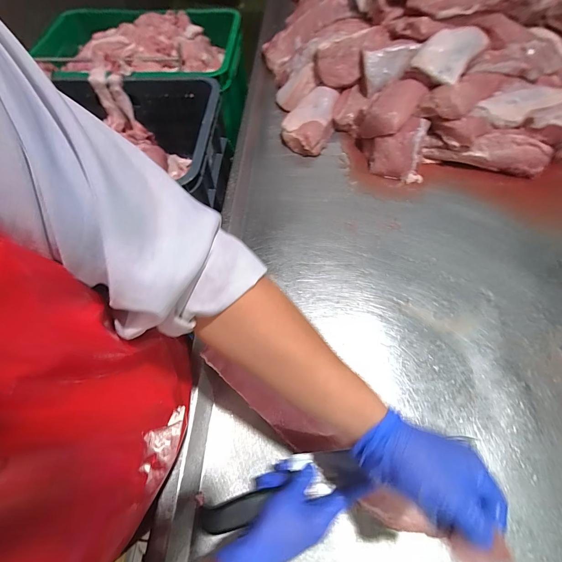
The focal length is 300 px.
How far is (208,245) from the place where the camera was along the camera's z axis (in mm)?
266

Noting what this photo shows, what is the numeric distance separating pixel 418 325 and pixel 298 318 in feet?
1.22

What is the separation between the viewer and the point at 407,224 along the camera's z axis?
697 millimetres

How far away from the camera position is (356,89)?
87.7cm

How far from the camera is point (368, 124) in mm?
783

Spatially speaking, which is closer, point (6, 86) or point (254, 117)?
point (6, 86)

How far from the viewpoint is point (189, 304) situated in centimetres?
26.7

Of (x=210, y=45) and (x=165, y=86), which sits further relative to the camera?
(x=210, y=45)

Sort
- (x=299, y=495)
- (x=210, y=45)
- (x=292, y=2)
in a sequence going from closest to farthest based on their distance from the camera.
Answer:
(x=299, y=495)
(x=210, y=45)
(x=292, y=2)

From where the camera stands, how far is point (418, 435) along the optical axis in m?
0.27

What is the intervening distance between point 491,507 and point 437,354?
0.31 m

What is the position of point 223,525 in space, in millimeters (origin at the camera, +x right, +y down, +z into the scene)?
(-67, 287, 353)

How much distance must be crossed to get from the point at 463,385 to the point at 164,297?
515 millimetres

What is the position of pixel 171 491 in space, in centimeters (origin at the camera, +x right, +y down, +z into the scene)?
(-15.3, 29.3, 41.7)

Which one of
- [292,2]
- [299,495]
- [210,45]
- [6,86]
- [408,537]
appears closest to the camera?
[6,86]

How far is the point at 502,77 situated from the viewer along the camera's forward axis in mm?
806

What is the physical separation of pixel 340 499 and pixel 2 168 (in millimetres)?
429

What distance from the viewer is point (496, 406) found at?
490 mm

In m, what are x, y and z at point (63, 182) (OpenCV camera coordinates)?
(-0.131, -0.060, 0.181)

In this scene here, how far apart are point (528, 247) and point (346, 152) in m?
0.50

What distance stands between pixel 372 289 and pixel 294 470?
35.9cm

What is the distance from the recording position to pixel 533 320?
570mm

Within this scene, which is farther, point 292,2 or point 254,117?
point 292,2
